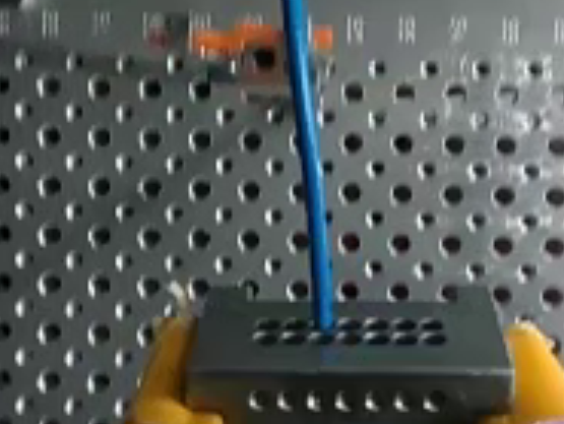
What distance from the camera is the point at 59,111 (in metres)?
0.370

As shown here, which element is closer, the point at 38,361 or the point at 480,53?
the point at 480,53

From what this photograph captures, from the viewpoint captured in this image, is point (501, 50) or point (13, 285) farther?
point (13, 285)

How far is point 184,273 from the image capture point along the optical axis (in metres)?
0.369

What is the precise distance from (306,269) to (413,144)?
6.5 cm

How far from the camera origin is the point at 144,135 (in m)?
0.370

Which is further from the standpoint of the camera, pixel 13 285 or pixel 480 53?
pixel 13 285

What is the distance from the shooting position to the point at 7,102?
372 mm

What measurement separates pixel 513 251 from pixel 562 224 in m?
0.022

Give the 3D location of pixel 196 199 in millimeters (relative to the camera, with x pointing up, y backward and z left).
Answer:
(5, -367, 34)

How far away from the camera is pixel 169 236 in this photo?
1.209 ft

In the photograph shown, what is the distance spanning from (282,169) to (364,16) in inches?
2.67

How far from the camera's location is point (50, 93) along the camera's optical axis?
0.374m

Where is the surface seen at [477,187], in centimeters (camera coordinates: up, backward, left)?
(1.0, -35.5, -7.6)

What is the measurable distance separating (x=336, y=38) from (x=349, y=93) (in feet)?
0.072

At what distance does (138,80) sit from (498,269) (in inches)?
6.30

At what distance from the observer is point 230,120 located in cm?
36.7

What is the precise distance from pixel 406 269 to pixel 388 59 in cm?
8.3

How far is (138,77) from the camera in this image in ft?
1.201

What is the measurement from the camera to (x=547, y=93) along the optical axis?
35.1 centimetres

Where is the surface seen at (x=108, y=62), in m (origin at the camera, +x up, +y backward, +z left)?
(0.059, -0.367, 0.068)
